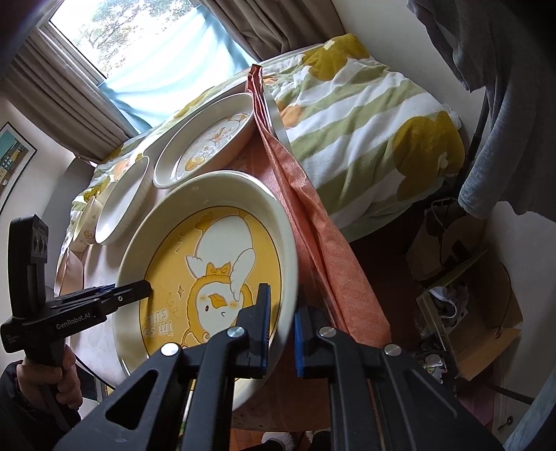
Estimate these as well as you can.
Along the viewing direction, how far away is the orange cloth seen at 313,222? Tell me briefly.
The camera is 122 mm from the orange cloth seen at 313,222.
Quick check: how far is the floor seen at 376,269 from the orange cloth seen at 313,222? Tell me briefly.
About 681 mm, straight-line.
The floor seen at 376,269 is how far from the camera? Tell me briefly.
It's roughly 703 mm from the lens.
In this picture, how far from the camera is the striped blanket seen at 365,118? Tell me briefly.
391 mm, roughly.
